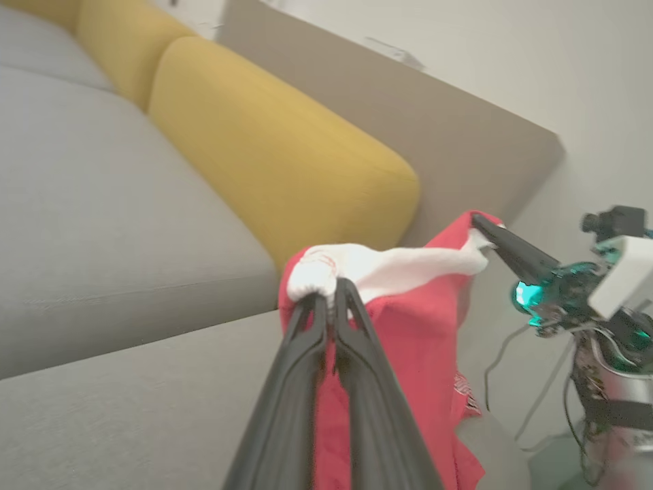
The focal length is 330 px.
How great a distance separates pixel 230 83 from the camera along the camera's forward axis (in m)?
1.053

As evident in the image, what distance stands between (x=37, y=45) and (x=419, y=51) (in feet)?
5.117

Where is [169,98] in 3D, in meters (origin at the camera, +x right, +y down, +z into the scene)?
(-0.592, -0.554, 1.268)

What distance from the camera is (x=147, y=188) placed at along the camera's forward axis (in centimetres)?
78.9

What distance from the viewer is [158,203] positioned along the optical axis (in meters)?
0.753

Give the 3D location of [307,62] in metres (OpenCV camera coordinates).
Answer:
(-0.071, -0.669, 1.238)

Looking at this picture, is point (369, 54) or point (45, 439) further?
point (369, 54)

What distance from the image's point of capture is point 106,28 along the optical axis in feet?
5.418

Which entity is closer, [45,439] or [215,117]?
[45,439]

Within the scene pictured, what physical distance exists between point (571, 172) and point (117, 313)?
1116 millimetres

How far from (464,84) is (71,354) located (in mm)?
1219

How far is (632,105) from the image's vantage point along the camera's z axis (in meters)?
0.804

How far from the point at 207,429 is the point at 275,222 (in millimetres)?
590

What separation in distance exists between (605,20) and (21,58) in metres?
1.849

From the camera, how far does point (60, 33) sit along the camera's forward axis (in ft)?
5.623

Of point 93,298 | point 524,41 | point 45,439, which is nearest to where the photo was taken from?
point 45,439

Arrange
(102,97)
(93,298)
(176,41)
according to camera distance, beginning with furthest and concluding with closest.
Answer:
(176,41) > (102,97) > (93,298)

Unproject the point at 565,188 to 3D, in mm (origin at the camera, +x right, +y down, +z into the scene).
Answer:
(658, -155, 903)

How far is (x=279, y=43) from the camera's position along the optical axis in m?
1.334

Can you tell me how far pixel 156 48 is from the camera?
135.1 cm

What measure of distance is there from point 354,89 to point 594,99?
67.2cm

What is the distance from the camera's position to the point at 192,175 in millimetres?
977
